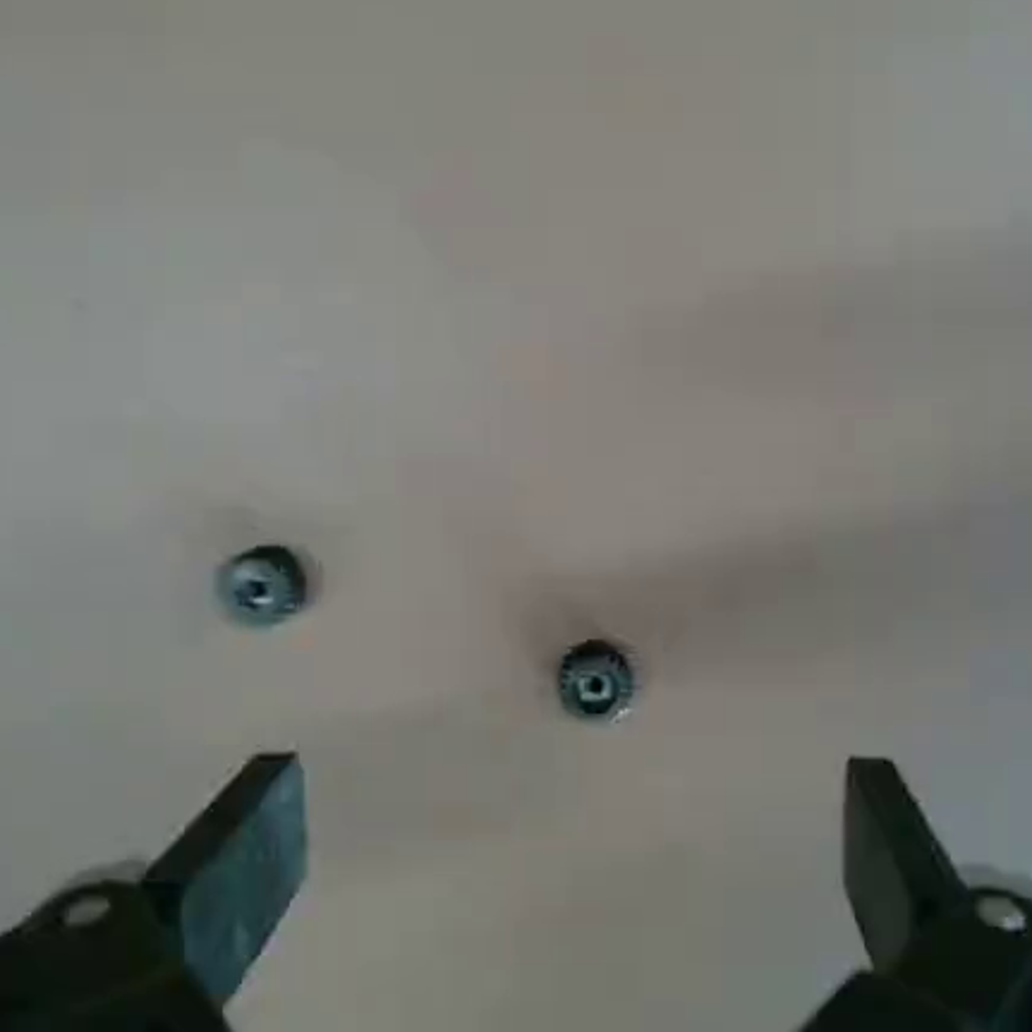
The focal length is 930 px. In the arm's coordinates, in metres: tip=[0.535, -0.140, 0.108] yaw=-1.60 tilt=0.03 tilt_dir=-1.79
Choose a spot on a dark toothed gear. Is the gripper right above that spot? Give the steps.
Dark toothed gear: at (595, 678)
Where the gripper would land: (595, 597)
Error right in the image ~ 0.001 m
Error up in the image ~ -0.022 m
Image right, in the arm's axes = (cos(yaw), sin(yaw)) = (cos(-1.60), sin(-1.60)) = (-0.029, -1.000)
Image up, in the arm's axes = (-sin(yaw), cos(yaw)) = (1.000, -0.029)
Move = error right * image right + error up * image up = 0.001 * (-0.029, -1.000) + (-0.022) * (1.000, -0.029) = (-0.022, 0.000) m
New position = tip + move = (0.535, -0.140) + (-0.022, 0.000) = (0.513, -0.140) m
Length of the move = sqrt((-0.022)**2 + 0.000**2) = 0.022 m
Lined up (within 0.02 m)? 0.022 >= 0.02, so no
